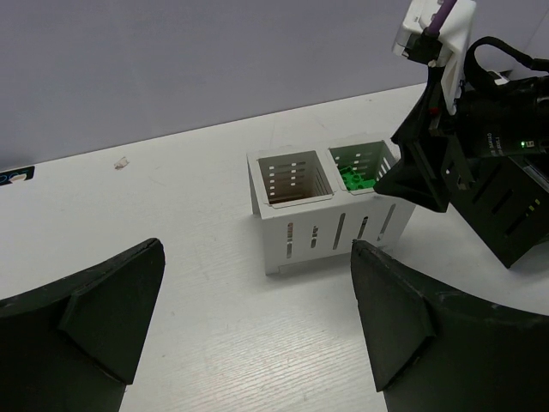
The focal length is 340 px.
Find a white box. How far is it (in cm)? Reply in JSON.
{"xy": [310, 214], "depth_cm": 37.2}
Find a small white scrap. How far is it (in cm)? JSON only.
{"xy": [123, 162], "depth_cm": 60.4}
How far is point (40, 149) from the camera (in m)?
0.592
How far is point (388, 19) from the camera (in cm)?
59.1
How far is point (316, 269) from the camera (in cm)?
46.7
